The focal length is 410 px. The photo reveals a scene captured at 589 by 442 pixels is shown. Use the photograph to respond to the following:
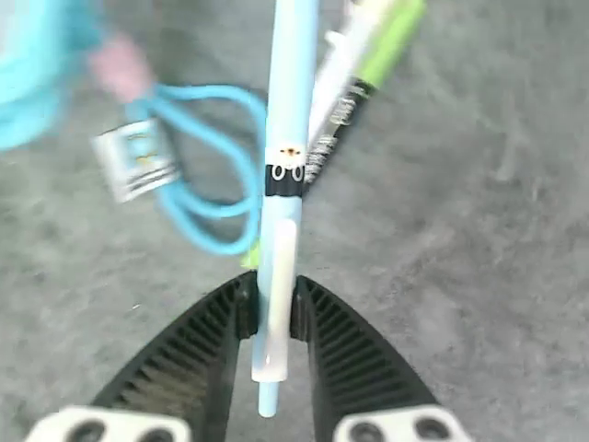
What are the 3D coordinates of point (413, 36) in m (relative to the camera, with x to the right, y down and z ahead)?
(0.052, -0.087, 0.197)

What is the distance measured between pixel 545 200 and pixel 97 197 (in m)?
0.222

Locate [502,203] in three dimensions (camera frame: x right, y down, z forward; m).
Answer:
(0.101, -0.009, 0.210)

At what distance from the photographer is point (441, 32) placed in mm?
197

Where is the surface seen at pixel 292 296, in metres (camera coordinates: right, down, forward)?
(-0.003, 0.023, 0.126)

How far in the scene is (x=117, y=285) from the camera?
20.9cm

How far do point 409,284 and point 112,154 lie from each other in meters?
0.154

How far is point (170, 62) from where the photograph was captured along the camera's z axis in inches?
7.55

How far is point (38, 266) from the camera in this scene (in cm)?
20.5

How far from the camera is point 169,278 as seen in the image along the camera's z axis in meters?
0.209

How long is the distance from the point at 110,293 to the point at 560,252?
0.758ft

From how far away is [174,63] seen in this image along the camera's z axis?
192 mm

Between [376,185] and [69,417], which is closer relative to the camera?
[69,417]

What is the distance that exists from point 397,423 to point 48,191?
19.3 centimetres

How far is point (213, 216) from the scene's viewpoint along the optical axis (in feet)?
0.657

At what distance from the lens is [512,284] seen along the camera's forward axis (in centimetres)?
21.7

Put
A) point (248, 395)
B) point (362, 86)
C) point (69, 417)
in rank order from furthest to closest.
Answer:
point (248, 395), point (362, 86), point (69, 417)

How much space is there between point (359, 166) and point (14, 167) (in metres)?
0.164

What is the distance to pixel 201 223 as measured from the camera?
20.4cm

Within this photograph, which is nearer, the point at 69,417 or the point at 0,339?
the point at 69,417

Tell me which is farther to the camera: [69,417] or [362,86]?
[362,86]

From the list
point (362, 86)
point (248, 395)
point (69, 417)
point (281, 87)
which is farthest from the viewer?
point (248, 395)

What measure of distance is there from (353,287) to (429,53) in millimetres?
120
